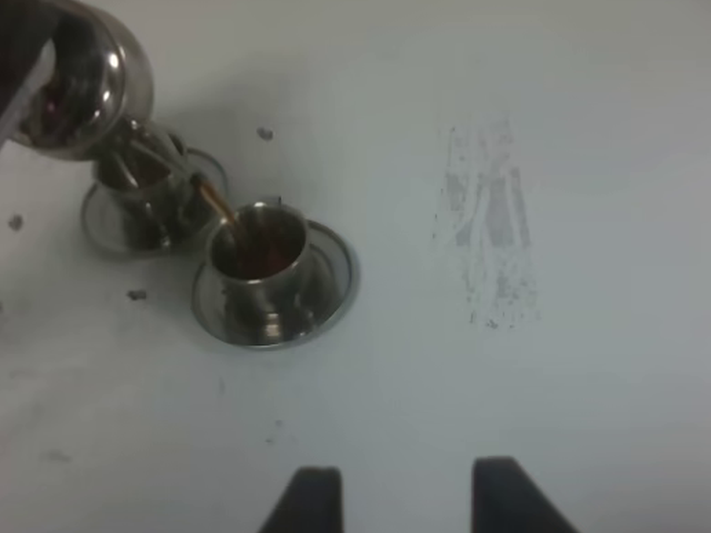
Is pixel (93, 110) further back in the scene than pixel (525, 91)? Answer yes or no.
No
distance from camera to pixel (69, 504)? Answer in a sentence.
It's roughly 10.3 cm from the lens.
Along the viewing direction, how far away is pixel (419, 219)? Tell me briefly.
Depth: 50.6 cm.
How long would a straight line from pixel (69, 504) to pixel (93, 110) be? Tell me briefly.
Close to 32.1 cm.
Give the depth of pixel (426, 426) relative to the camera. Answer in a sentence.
Its depth is about 41.2 cm.
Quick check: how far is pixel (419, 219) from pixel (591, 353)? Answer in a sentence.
They're about 13.6 cm apart.
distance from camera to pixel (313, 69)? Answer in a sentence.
It's about 62.0 cm away.
